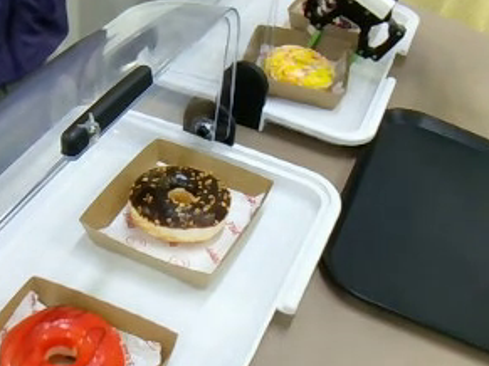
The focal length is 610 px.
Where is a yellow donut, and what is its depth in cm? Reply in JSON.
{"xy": [294, 66], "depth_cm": 72.6}
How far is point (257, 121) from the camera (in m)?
0.669
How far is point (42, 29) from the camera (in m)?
0.703
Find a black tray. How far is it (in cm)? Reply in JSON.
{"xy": [452, 234], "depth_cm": 60.3}
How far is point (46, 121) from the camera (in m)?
0.374
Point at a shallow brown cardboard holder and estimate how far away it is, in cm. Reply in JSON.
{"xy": [157, 151], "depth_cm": 60.1}
